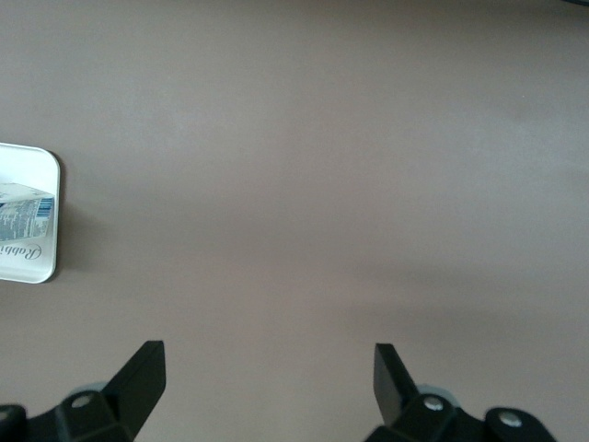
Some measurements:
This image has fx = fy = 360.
Point (549, 269) — depth, in cm? Round it. Format: JSON

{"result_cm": 57}

distance point (123, 414) and point (549, 269)
Give it in cm. Round it. Format: JSON

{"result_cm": 66}

In terms of depth, which comes first from the camera: point (123, 414) or point (33, 296)? Format: JSON

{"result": "point (123, 414)"}

From this vantage point, how far off is point (437, 47), in cm? Round it. Format: JSON

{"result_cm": 53}

